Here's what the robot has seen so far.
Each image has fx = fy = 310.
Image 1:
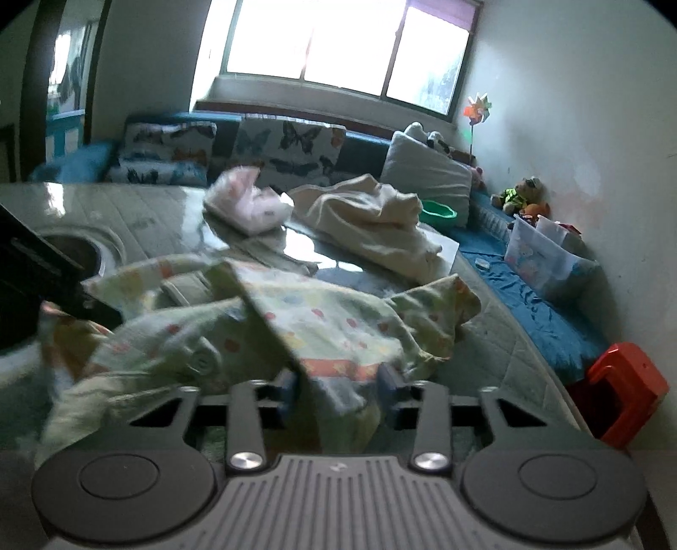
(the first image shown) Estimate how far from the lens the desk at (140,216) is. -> 38.5 cm
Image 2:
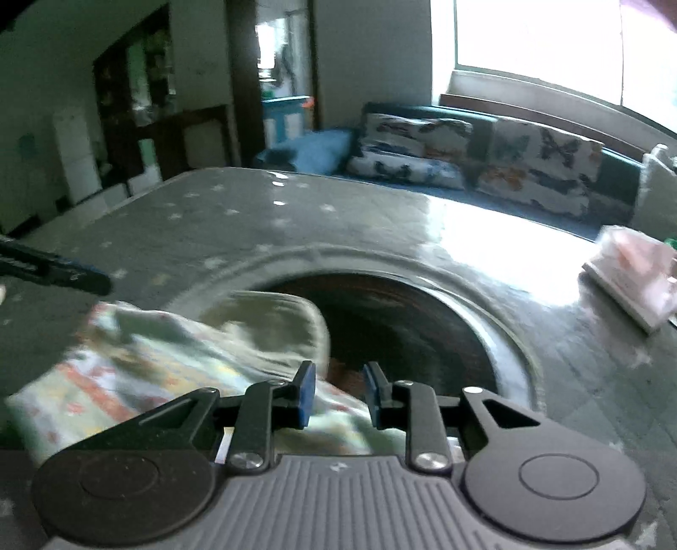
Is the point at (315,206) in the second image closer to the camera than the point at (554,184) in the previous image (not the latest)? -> yes
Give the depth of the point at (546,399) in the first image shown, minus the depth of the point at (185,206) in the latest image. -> -21.3 cm
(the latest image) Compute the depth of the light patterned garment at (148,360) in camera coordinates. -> 18.6 cm
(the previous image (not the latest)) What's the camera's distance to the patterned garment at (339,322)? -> 18.3 cm
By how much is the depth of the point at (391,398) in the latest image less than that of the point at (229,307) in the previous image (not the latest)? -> 7.8 cm
